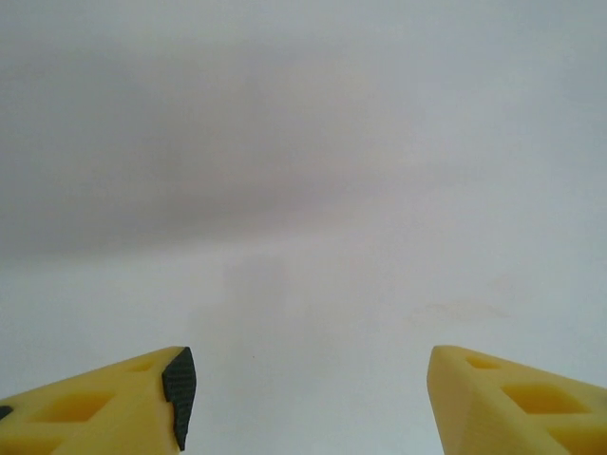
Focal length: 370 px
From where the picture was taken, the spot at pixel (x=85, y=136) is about 0.17 m away.
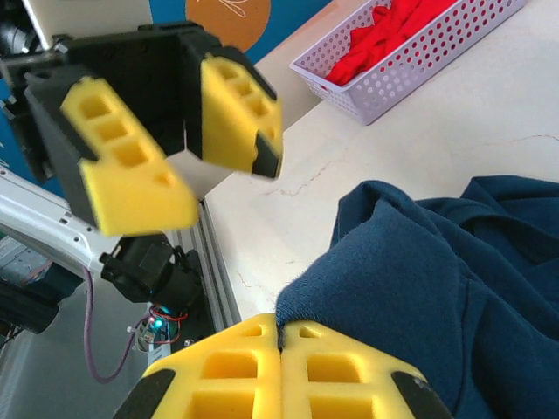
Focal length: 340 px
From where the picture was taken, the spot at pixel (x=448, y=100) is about 0.49 m away.
